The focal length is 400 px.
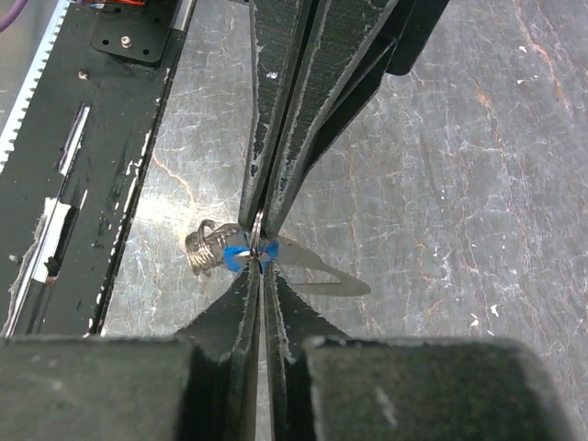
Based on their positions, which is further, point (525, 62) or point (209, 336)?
point (525, 62)

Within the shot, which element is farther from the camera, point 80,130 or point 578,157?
point 578,157

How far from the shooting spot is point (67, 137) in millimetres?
350

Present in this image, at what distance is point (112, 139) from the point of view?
359 mm

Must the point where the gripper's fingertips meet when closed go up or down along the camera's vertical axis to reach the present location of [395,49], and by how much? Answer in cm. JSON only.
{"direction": "up", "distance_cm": 8.0}

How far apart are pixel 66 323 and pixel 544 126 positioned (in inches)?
20.67

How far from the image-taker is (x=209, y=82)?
39.6 centimetres

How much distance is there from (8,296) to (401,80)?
43.1cm

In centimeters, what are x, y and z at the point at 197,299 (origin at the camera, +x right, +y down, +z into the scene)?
(-8.4, 6.9, 33.9)

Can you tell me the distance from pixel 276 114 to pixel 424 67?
0.395 metres

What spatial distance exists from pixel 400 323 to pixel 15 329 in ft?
1.076

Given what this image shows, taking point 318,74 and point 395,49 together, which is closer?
point 318,74

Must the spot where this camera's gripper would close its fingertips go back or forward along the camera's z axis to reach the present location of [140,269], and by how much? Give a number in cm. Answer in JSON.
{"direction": "forward", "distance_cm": 18.7}

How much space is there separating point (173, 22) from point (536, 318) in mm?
466

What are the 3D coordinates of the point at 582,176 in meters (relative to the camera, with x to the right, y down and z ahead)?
(0.314, -0.048, 0.453)

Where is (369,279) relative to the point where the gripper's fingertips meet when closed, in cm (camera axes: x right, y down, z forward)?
(8.2, 3.8, 22.5)

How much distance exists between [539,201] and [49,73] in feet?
1.676

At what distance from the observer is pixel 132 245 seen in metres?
0.340

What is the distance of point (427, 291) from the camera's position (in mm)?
382

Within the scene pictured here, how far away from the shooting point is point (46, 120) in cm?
35.0

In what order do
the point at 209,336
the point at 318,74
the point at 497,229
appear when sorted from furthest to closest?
the point at 497,229, the point at 318,74, the point at 209,336

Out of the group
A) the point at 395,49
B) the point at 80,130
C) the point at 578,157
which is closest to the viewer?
the point at 395,49

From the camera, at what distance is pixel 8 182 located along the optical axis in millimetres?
329

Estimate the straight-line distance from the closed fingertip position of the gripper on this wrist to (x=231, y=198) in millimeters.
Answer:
228

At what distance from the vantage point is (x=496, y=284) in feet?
1.307

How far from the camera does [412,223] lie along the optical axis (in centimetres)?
39.8

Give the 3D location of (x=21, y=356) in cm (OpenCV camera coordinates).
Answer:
(-2.2, 1.1, 3.1)
